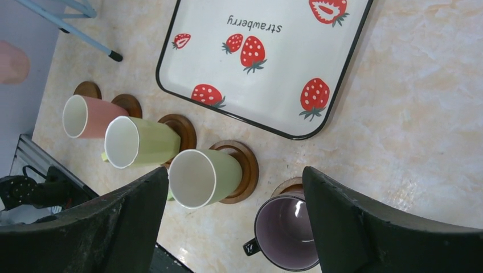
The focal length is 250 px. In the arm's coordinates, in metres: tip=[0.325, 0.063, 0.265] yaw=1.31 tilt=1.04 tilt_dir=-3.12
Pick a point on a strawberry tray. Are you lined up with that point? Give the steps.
Strawberry tray: at (256, 56)
Where the gripper would land if it went straight down: (308, 167)
Gap right in the picture ≈ -0.082 m
Gap up in the picture ≈ 0.188 m
Picture right, in the arm's axes = (cos(yaw), sin(yaw)) = (cos(1.31), sin(1.31)) = (0.258, 0.966)
Picture up, in the arm's axes = (-sin(yaw), cos(yaw)) = (-0.966, 0.258)
Move = gap right × picture right + gap up × picture up = -0.082 × (0.258, 0.966) + 0.188 × (-0.966, 0.258) = (-0.203, -0.031) m
Goal = tip + move = (0.325, 0.063) + (-0.203, -0.031) = (0.122, 0.032) m
Length of the move = √((-0.203)² + (-0.031)²) = 0.205 m
Lined up (within 0.02 m)? 0.205 ≥ 0.02, so no
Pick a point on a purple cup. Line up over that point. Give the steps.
Purple cup: at (282, 240)
Where the gripper would land if it went straight down: (308, 167)
Gap right in the picture ≈ -0.032 m
Gap up in the picture ≈ -0.102 m
Picture right, in the arm's axes = (cos(yaw), sin(yaw)) = (cos(1.31), sin(1.31)) = (0.258, 0.966)
Picture up, in the arm's axes = (-sin(yaw), cos(yaw)) = (-0.966, 0.258)
Move = gap right × picture right + gap up × picture up = -0.032 × (0.258, 0.966) + (-0.102) × (-0.966, 0.258) = (0.090, -0.057) m
Goal = tip + move = (0.325, 0.063) + (0.090, -0.057) = (0.415, 0.006) m
Length of the move = √(0.090² + (-0.057)²) = 0.107 m
Lined up before the move (within 0.02 m)? 0.107 ≥ 0.02, so no
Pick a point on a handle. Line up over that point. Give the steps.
Handle: at (250, 247)
Where the gripper would land if it went straight down: (308, 167)
Gap right in the picture ≈ -0.064 m
Gap up in the picture ≈ -0.104 m
Picture right, in the arm's axes = (cos(yaw), sin(yaw)) = (cos(1.31), sin(1.31)) = (0.258, 0.966)
Picture up, in the arm's axes = (-sin(yaw), cos(yaw)) = (-0.966, 0.258)
Move = gap right × picture right + gap up × picture up = -0.064 × (0.258, 0.966) + (-0.104) × (-0.966, 0.258) = (0.084, -0.089) m
Goal = tip + move = (0.325, 0.063) + (0.084, -0.089) = (0.409, -0.026) m
Length of the move = √(0.084² + (-0.089)²) = 0.122 m
Lined up before the move (within 0.02 m)? 0.122 ≥ 0.02, so no
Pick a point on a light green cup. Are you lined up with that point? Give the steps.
Light green cup: at (141, 141)
Where the gripper would land if it went straight down: (308, 167)
Gap right in the picture ≈ -0.227 m
Gap up in the picture ≈ 0.038 m
Picture right, in the arm's axes = (cos(yaw), sin(yaw)) = (cos(1.31), sin(1.31)) = (0.258, 0.966)
Picture up, in the arm's axes = (-sin(yaw), cos(yaw)) = (-0.966, 0.258)
Move = gap right × picture right + gap up × picture up = -0.227 × (0.258, 0.966) + 0.038 × (-0.966, 0.258) = (-0.095, -0.209) m
Goal = tip + move = (0.325, 0.063) + (-0.095, -0.209) = (0.230, -0.146) m
Length of the move = √((-0.095)² + (-0.209)²) = 0.230 m
Lined up (within 0.02 m)? 0.230 ≥ 0.02, so no
